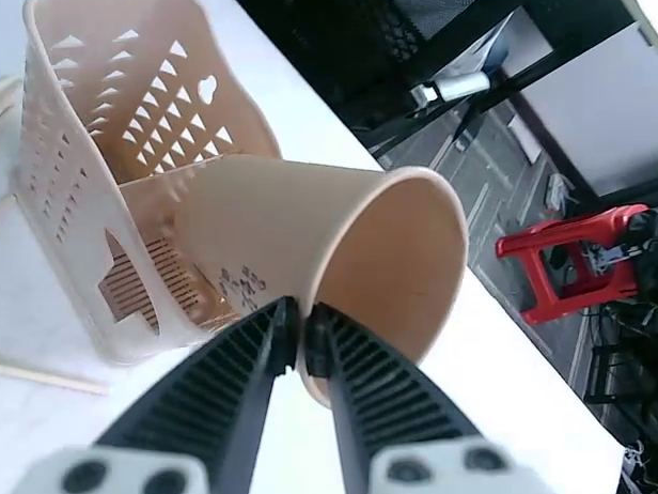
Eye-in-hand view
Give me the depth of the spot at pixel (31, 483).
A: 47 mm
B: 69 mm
B

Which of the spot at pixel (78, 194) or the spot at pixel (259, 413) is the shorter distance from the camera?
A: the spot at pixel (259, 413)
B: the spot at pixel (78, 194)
A

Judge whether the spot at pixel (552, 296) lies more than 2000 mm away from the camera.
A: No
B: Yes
A

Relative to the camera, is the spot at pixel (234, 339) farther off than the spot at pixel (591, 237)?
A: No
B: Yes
A

